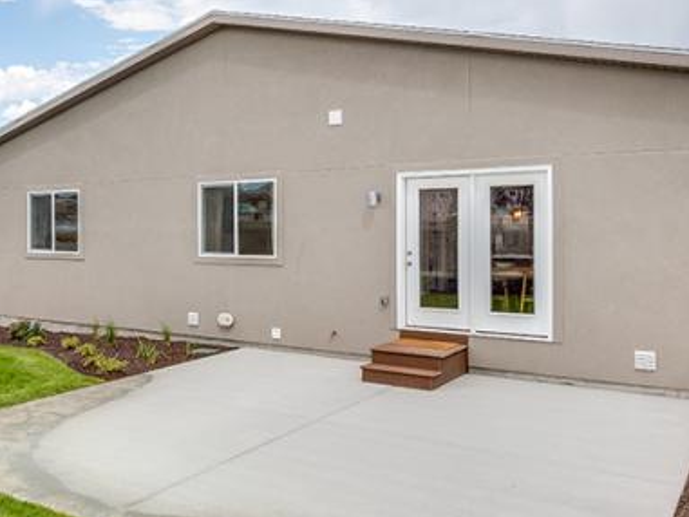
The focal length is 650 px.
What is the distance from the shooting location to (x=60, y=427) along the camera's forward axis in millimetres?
5380

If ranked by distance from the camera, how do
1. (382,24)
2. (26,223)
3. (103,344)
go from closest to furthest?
(382,24), (103,344), (26,223)

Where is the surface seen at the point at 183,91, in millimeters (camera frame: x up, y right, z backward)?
(2451, -2352, -9427)

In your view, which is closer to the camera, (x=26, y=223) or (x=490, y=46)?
(x=490, y=46)

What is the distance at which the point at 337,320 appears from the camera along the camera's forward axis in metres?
8.26

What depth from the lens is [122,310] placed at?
33.3 feet

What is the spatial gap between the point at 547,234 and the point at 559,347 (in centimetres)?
120

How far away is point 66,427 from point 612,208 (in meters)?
5.42

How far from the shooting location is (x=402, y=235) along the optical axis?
25.3 ft

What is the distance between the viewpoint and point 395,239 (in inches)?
305

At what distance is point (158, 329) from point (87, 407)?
3.86 metres

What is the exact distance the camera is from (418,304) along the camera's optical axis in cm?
768

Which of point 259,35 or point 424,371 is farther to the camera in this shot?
point 259,35

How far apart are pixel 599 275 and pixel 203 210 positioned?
17.8ft

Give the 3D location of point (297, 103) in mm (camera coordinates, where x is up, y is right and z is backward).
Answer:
(2019, -614, -8405)

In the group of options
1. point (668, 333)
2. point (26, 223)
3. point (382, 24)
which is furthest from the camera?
point (26, 223)

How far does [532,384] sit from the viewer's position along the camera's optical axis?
6.87 m

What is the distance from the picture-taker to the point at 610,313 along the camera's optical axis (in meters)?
6.59

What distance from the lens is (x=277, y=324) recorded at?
8.75 m

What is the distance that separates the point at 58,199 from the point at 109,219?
51.1 inches

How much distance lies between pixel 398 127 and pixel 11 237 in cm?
762

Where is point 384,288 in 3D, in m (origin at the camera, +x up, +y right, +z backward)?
(-0.35, 0.48, -7.86)

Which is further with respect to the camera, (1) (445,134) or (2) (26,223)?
(2) (26,223)
